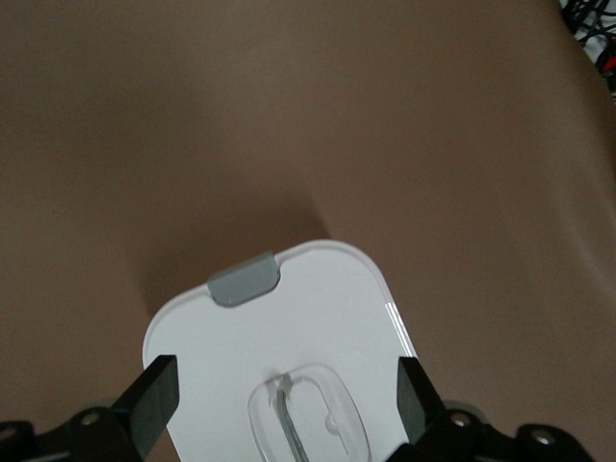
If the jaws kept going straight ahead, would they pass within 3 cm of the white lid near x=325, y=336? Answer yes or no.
no
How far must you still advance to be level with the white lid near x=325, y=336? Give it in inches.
approximately 6.9 in
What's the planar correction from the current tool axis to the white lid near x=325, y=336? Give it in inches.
0.9 in to the right, 1.8 in down
